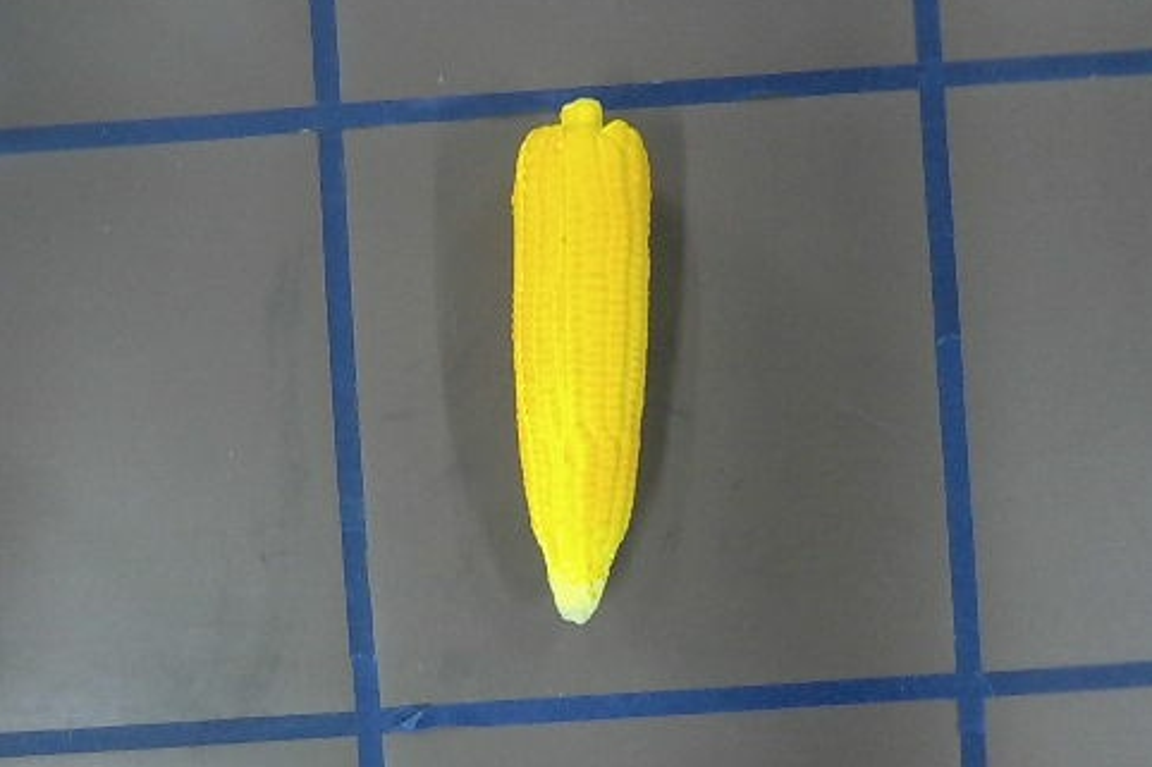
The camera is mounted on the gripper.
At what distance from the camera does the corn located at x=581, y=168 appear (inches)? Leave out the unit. 15.1
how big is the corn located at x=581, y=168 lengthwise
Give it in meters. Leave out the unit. 0.189
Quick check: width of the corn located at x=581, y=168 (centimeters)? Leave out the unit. 4.6
